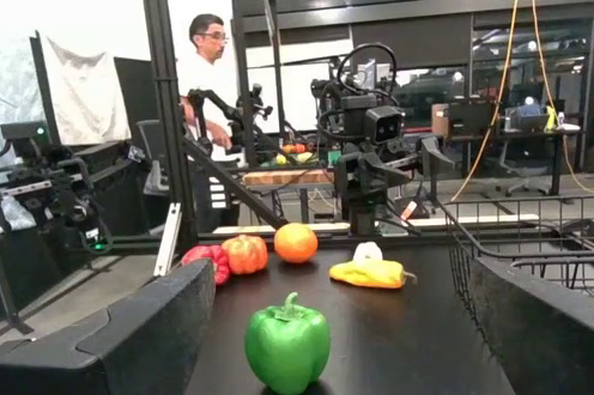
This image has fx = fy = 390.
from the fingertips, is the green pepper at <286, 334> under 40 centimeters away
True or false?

True.

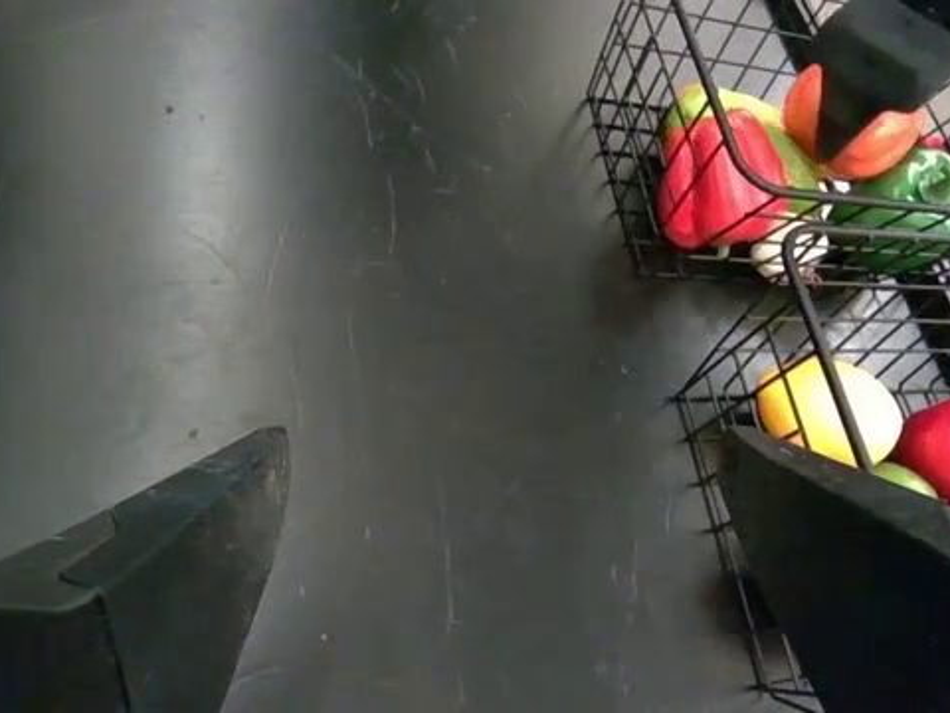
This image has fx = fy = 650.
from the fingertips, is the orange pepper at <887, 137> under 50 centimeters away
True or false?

True.

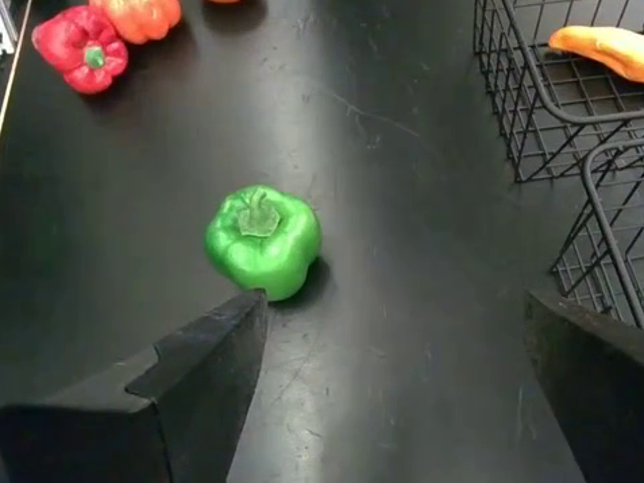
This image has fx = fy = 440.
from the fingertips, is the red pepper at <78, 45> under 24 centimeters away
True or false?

False.

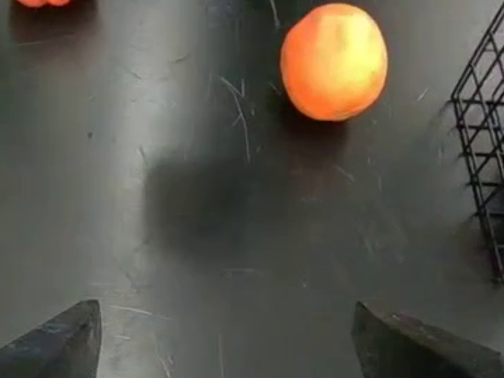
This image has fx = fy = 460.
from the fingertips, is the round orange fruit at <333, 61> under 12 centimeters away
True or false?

False.

